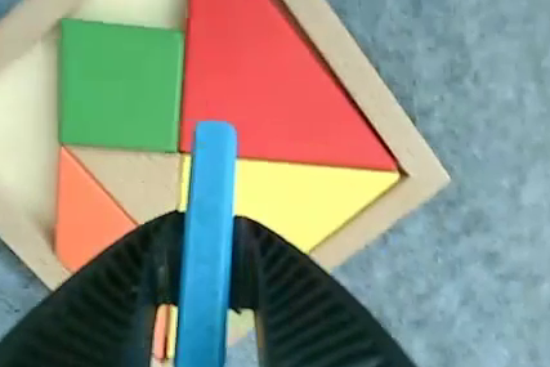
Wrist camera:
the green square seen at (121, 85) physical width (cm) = 3.5
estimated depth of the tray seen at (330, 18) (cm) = 17.0
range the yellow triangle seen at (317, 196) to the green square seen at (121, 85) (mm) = 68
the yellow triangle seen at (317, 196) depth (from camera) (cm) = 17.9
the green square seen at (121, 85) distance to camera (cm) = 16.6
